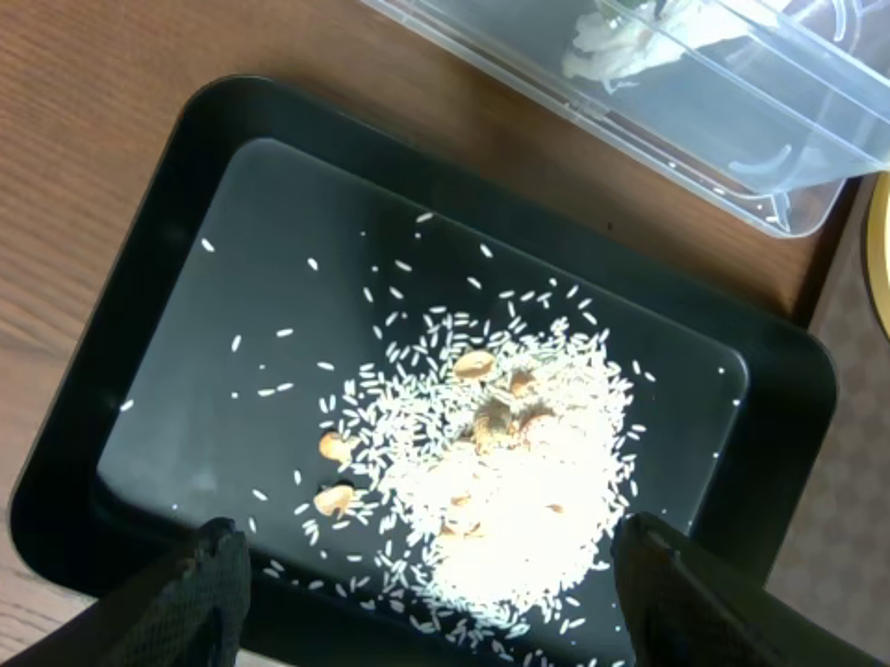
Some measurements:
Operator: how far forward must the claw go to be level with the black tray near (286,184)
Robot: Roughly 17.4 cm.
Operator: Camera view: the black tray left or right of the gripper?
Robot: I'm going with left.
